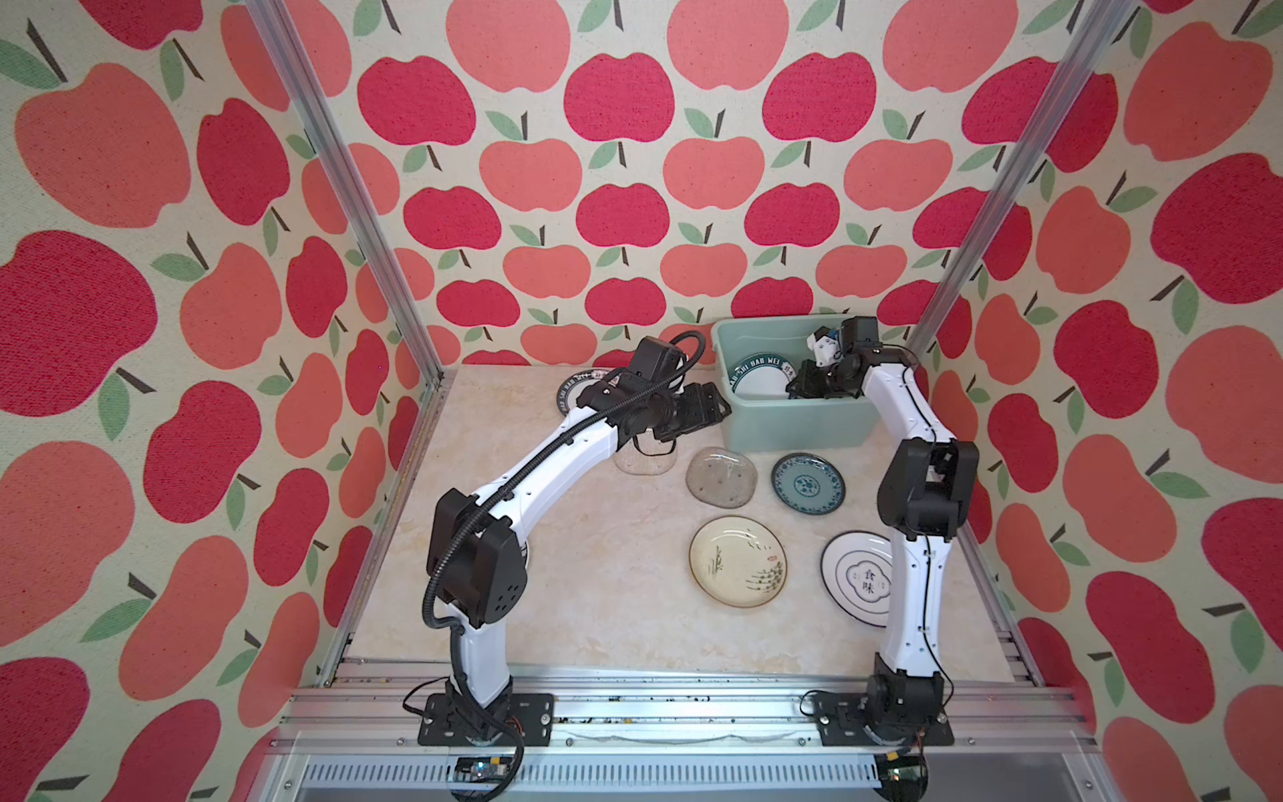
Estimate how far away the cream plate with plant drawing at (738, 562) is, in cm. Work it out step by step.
Real size ≈ 18.3 cm
Edge pixels: (688, 562), (788, 562)
Apparent size = 788 − 688 = 100 px
Focal length ≈ 490 px
Depth = focal length × real size ÷ apparent size = 490 × 18.3 ÷ 100 = 89.7 cm
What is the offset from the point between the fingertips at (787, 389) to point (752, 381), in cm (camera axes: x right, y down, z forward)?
-6.1, -2.0, 6.0
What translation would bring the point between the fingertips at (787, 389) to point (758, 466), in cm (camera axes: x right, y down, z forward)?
-6.0, 16.5, 1.2
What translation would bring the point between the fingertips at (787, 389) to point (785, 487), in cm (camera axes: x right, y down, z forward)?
-1.3, 20.6, -2.8
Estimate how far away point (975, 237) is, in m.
0.960
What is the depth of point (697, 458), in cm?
105.5
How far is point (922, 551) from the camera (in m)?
0.645
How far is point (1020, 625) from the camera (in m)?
0.887
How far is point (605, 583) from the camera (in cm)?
89.9
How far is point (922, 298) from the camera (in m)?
1.101
